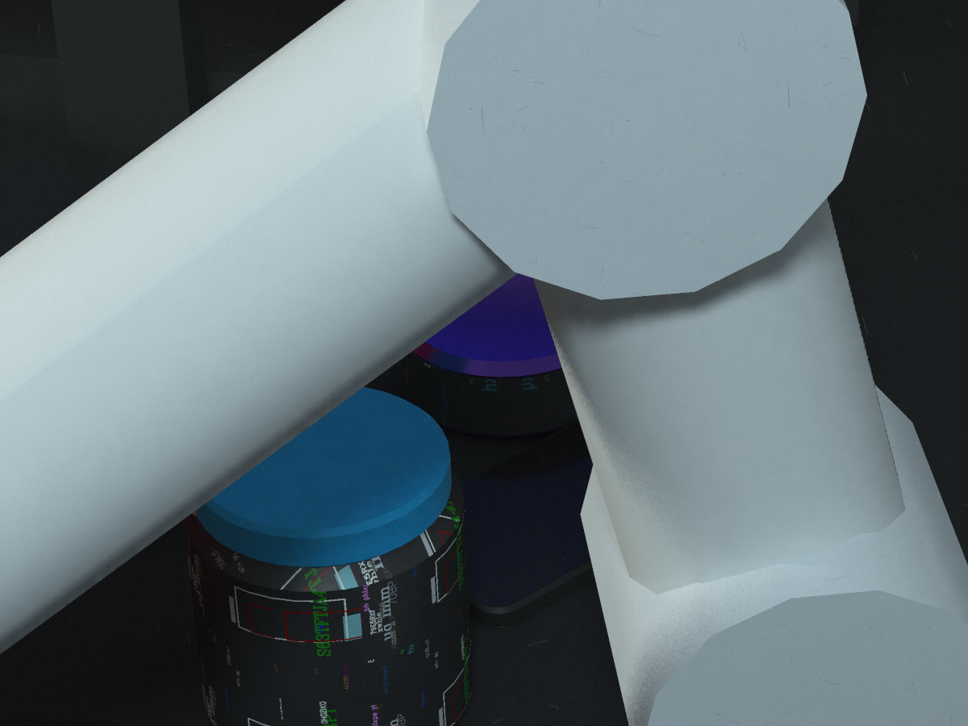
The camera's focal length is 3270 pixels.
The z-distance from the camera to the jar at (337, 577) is 39.8 in.
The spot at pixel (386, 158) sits 30.1 in from the camera.
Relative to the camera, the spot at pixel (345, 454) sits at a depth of 40.8 in.
